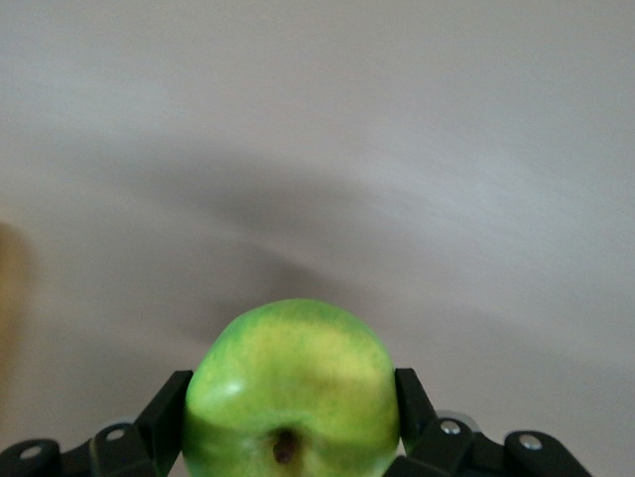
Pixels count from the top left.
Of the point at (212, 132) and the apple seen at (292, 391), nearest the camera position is the apple seen at (292, 391).
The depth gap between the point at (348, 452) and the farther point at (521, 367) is 14.3 cm.
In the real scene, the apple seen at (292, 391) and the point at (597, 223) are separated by 23.8 cm, point to point.
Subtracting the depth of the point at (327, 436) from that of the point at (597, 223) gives 12.7 cm.
